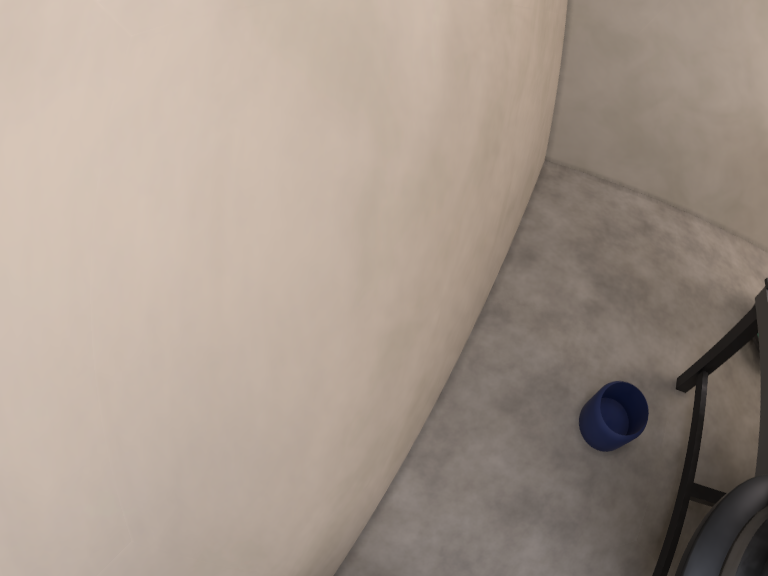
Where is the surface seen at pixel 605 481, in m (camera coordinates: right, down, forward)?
(0.973, 0.850, 1.289)

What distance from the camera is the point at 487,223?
1226mm

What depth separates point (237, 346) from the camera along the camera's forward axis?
33.1cm

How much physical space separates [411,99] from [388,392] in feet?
2.092

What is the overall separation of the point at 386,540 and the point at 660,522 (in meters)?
1.235

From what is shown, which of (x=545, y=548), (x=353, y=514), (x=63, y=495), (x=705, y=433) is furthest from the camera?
(x=705, y=433)

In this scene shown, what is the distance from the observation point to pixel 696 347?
1568mm

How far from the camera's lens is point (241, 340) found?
333 mm

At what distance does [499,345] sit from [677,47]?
2.132 m

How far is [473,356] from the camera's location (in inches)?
68.81

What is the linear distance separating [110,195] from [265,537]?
596mm

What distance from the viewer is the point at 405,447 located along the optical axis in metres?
1.383

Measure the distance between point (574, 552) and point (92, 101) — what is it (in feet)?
5.963

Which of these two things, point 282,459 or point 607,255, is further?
point 607,255

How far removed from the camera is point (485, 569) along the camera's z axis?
116.1cm

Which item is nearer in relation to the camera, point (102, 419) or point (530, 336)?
point (102, 419)

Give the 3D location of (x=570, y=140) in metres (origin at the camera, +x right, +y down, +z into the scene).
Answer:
(1.374, -1.086, 2.372)

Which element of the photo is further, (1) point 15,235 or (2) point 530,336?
(2) point 530,336

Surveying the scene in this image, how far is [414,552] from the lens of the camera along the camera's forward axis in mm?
1242

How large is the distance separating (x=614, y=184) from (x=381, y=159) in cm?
270.5

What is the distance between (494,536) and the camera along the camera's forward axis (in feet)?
4.071

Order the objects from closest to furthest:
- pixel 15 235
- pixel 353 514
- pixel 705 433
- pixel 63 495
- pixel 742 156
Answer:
pixel 15 235
pixel 63 495
pixel 353 514
pixel 705 433
pixel 742 156

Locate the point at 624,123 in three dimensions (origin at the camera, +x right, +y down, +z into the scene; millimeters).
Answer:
(1650, -1128, 2023)
